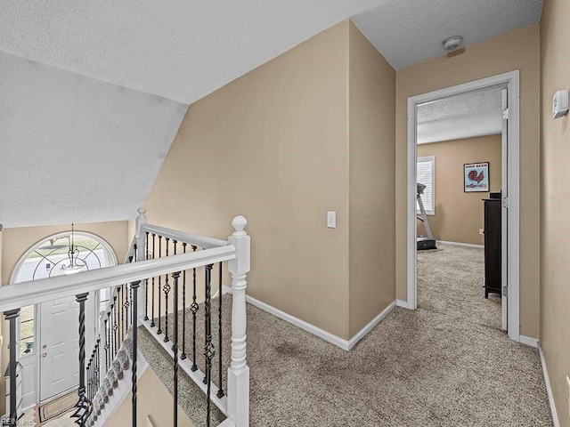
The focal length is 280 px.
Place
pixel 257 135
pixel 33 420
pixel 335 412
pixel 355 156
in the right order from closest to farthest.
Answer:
pixel 335 412 < pixel 355 156 < pixel 257 135 < pixel 33 420

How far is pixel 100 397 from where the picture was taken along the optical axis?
9.14 ft

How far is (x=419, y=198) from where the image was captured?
6043 mm

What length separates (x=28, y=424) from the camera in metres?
4.57

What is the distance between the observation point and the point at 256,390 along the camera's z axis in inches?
65.8

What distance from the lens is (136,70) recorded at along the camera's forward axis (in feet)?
9.08

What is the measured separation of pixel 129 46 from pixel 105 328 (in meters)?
2.90

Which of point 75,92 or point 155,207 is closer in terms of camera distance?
point 75,92

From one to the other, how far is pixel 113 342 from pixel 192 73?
2943 millimetres

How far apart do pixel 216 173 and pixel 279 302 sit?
1.70 meters

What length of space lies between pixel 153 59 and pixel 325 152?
1.86 metres

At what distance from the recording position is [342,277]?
2080mm

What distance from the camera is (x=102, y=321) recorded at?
324 cm

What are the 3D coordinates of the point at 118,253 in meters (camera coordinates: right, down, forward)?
(-3.63, 0.87, 6.07)

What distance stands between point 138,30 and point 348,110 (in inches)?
68.3

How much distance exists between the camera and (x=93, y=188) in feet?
13.6

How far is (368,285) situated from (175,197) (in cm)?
310

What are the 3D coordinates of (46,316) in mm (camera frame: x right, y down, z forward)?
(-4433, 1914, 5160)

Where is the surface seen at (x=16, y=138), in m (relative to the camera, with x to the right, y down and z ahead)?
(-2.92, -0.82, 3.02)

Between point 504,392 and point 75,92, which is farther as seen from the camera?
point 75,92

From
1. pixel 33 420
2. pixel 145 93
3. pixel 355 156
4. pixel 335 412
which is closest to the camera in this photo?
pixel 335 412

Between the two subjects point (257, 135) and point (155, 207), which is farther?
point (155, 207)

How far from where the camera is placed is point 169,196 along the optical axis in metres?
4.32
